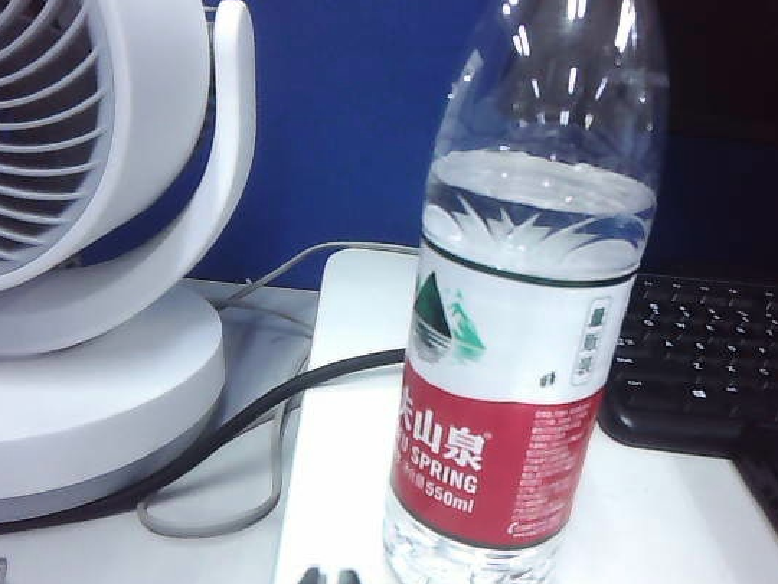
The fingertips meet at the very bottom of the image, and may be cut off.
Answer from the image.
How far must the fingertips go to be at the separate black keyboard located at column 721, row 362? approx. 0.317m
How far is the white desk fan displaced sideways from the gripper fingers? left: 0.149m
What is the depth gap between the gripper fingertips and the white desk fan, along the approach direction only? approx. 0.197m
